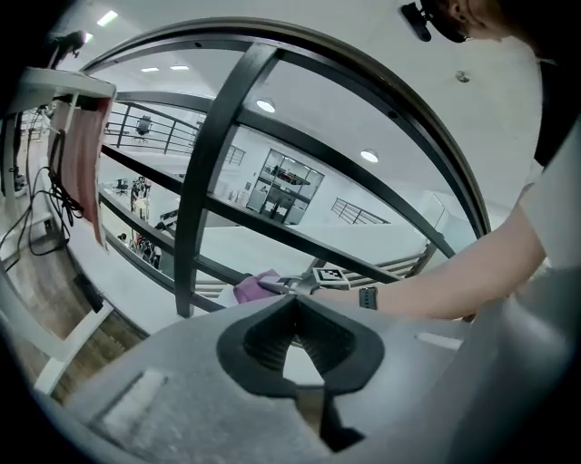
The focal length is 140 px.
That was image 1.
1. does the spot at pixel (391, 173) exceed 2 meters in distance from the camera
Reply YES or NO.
YES
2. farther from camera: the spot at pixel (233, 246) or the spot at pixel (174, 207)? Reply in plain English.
Of the spot at pixel (233, 246) and the spot at pixel (174, 207), the more remote from the camera is the spot at pixel (174, 207).
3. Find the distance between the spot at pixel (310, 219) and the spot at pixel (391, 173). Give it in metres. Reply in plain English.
Going straight from the spot at pixel (310, 219) to the spot at pixel (391, 173) covers 4.90 meters.
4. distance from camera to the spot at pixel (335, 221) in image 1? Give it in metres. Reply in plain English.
The z-distance from the camera to the spot at pixel (335, 221) in image 1 is 6.53 meters.
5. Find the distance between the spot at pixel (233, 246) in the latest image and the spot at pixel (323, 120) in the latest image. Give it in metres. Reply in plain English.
The direct distance between the spot at pixel (233, 246) in the latest image and the spot at pixel (323, 120) in the latest image works out to 5.12 meters.
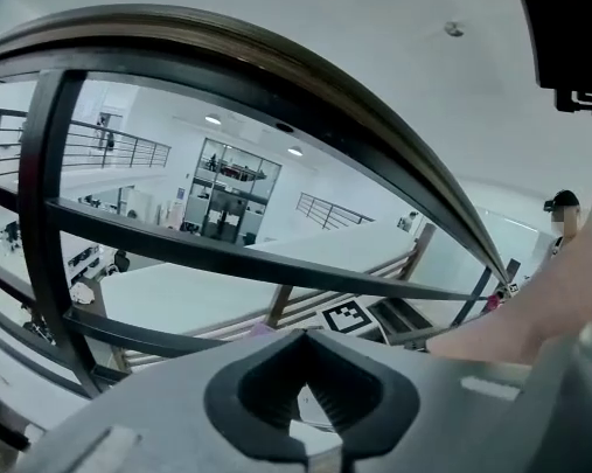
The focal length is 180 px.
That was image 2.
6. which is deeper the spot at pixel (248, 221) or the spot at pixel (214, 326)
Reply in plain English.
Given the spot at pixel (248, 221) and the spot at pixel (214, 326), the farther one from the lens is the spot at pixel (248, 221).
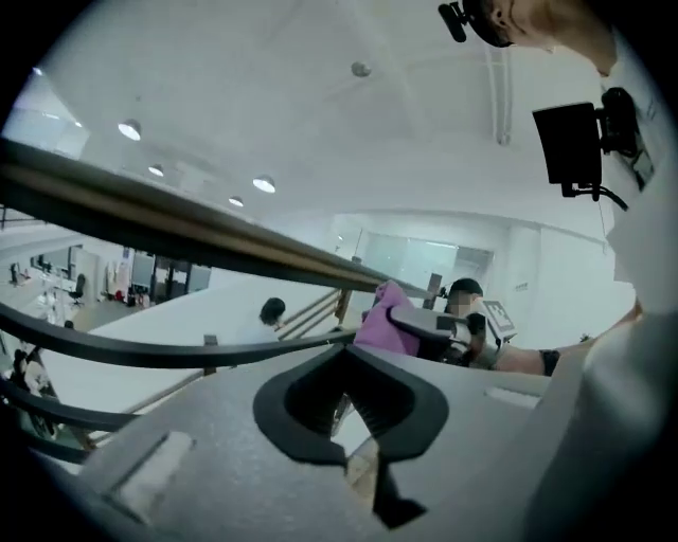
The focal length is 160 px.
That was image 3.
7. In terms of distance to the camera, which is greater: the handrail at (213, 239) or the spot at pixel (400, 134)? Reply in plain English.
Ranking the handrail at (213, 239) and the spot at pixel (400, 134) by depth, the farther comes out as the spot at pixel (400, 134).
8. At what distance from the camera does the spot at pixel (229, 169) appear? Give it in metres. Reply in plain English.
Looking through the camera, the spot at pixel (229, 169) is about 4.13 meters away.
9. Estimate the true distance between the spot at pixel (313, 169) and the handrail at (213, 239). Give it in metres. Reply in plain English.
Taking depth into account, the spot at pixel (313, 169) and the handrail at (213, 239) are 4.59 meters apart.
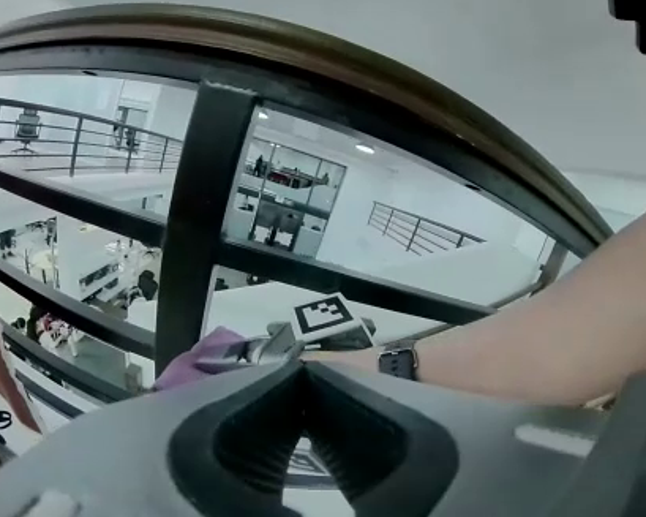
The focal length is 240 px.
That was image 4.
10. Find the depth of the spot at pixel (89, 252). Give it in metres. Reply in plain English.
The estimated depth of the spot at pixel (89, 252) from the camera is 3.00 meters.
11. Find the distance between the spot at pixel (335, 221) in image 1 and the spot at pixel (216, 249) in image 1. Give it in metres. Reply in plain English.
The distance from the spot at pixel (335, 221) in image 1 to the spot at pixel (216, 249) in image 1 is 5.63 meters.
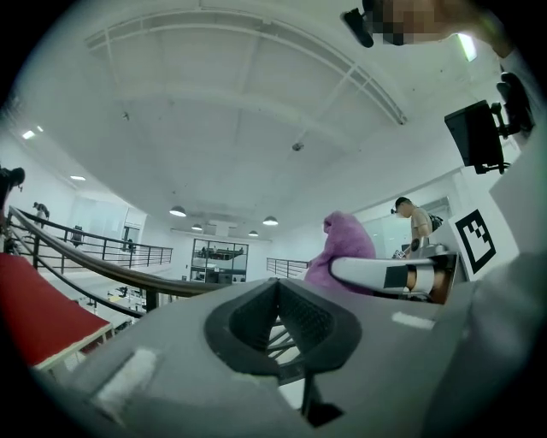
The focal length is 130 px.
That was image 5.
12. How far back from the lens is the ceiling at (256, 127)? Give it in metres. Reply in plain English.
The ceiling at (256, 127) is at a depth of 2.35 meters.
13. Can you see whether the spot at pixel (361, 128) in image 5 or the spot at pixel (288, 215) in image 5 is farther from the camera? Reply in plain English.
For the spot at pixel (361, 128) in image 5 versus the spot at pixel (288, 215) in image 5, the deeper object is the spot at pixel (288, 215) in image 5.
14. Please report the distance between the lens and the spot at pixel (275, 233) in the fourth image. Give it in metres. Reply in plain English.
In camera coordinates, the spot at pixel (275, 233) in the fourth image has a depth of 7.84 meters.
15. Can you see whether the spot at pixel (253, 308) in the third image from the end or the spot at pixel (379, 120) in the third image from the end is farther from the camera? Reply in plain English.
Looking at the spot at pixel (253, 308) in the third image from the end and the spot at pixel (379, 120) in the third image from the end, the one further back is the spot at pixel (379, 120) in the third image from the end.
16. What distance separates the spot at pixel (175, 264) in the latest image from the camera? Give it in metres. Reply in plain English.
From the lens, the spot at pixel (175, 264) in the latest image is about 5.85 meters away.
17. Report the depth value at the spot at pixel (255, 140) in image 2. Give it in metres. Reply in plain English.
The spot at pixel (255, 140) in image 2 sits 5.20 meters from the camera.
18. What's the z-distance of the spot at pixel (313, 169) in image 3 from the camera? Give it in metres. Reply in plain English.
The spot at pixel (313, 169) in image 3 appears at a camera distance of 3.88 meters.
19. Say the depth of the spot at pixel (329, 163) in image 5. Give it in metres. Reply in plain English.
The estimated depth of the spot at pixel (329, 163) in image 5 from the camera is 3.23 meters.
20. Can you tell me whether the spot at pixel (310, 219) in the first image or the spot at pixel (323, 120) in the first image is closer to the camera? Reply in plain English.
Checking the spot at pixel (310, 219) in the first image against the spot at pixel (323, 120) in the first image, the one with less depth is the spot at pixel (323, 120) in the first image.
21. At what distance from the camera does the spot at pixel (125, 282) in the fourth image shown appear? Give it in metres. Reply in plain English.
The spot at pixel (125, 282) in the fourth image shown has a depth from the camera of 4.25 meters.
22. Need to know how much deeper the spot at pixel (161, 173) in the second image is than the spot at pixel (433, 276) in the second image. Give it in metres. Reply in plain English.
The depth offset of the spot at pixel (161, 173) in the second image relative to the spot at pixel (433, 276) in the second image is 1.66 meters.
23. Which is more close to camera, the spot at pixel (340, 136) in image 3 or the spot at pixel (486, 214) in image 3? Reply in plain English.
Measured from the camera, the closer of the spot at pixel (340, 136) in image 3 and the spot at pixel (486, 214) in image 3 is the spot at pixel (486, 214) in image 3.
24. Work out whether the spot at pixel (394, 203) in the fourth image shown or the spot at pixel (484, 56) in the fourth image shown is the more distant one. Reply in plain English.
Measured from the camera, the farther of the spot at pixel (394, 203) in the fourth image shown and the spot at pixel (484, 56) in the fourth image shown is the spot at pixel (394, 203) in the fourth image shown.
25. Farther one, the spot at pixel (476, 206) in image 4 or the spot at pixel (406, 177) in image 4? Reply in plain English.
Out of the spot at pixel (476, 206) in image 4 and the spot at pixel (406, 177) in image 4, the one further from the camera is the spot at pixel (406, 177) in image 4.
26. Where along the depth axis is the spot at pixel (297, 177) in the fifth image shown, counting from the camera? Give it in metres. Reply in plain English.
From the lens, the spot at pixel (297, 177) in the fifth image shown is about 3.92 meters away.
